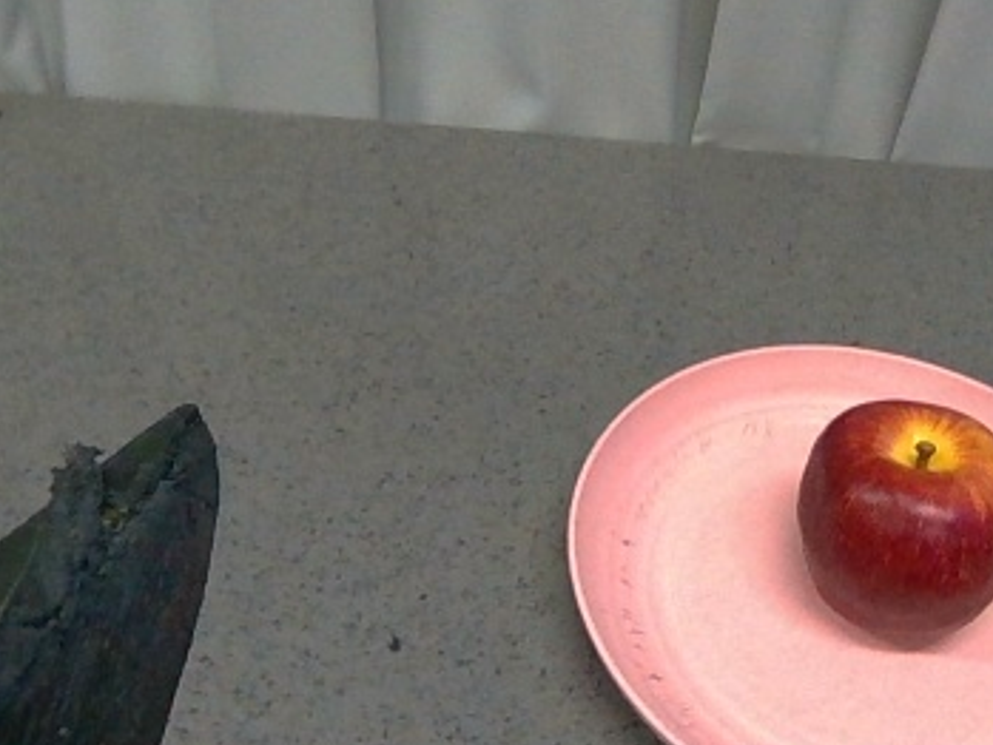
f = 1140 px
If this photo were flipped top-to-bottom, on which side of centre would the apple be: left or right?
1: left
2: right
2
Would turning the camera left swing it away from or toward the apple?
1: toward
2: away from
2
